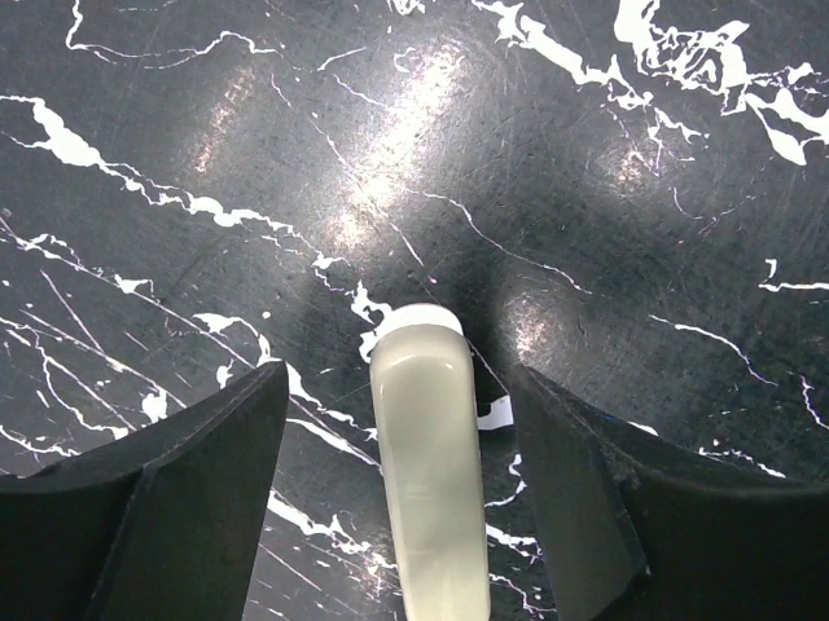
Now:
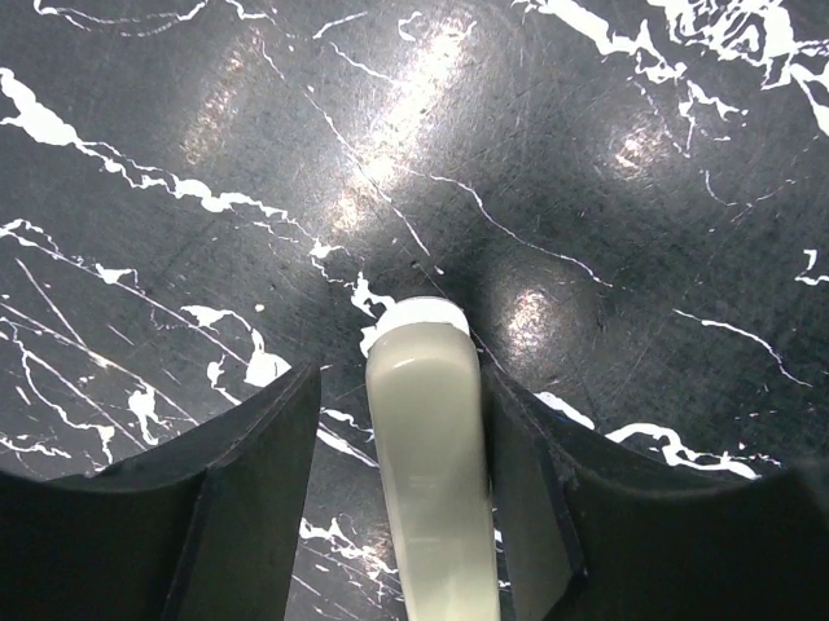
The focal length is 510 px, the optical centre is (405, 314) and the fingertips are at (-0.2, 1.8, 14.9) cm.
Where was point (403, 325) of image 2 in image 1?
[401, 327]
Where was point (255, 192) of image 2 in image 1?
[263, 208]
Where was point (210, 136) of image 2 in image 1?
[223, 158]
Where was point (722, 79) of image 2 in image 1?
[685, 106]
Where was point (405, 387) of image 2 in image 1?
[401, 382]
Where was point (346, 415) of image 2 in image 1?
[346, 416]
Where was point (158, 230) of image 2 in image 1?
[173, 244]
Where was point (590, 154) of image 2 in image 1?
[568, 173]
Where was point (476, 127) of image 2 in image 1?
[464, 149]
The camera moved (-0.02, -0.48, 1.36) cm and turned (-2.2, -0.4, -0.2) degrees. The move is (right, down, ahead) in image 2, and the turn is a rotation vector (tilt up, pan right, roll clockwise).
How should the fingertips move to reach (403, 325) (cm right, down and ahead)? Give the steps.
Match in image 1: (401, 327)
Lens distortion: small
With the camera's turn undone = (401, 327) rotated by (2.2, 0.4, 0.2) degrees = (405, 307)
Disparity in y = 307 - 325 = -18 px
Pixels from centre = 307 - 314 = -7 px
Depth = (focal length × move down - pixels from centre × move ahead) / disparity = (510 × (-0.48) - (-7) × 1.36) / (-18) = (-244.8 - (-9.52)) / (-18) = -235.28 / (-18) = 13.1 cm
Right of the camera = (x - centre x) × depth / focal length = (403 - 405) × 13.1 / 510 = -0.1 cm
Down from the camera = (y - centre y) × depth / focal length = (325 - 314) × 13.1 / 510 = 0.3 cm
Offset = (right, down, depth) - fingertips = (-0.1, 0.3, 13.1) - (-0.2, 1.8, 14.9) = (0.1, -1.5, -1.8) cm
Between the fingers? no
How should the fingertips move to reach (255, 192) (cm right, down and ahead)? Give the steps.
Match in image 1: (263, 208)
Lens distortion: small, but there's too little parallax to triangulate reliably
Depth ≈ 16.1 cm
Right of the camera = (x - centre x) × depth / focal length = (255 - 405) × 16.1 / 510 = -4.7 cm
Down from the camera = (y - centre y) × depth / focal length = (192 - 314) × 16.1 / 510 = -3.9 cm
Offset = (right, down, depth) - fingertips = (-4.7, -3.9, 16.1) - (-0.2, 1.8, 14.9) = (-4.5, -5.7, 1.2) cm
Between the fingers? no
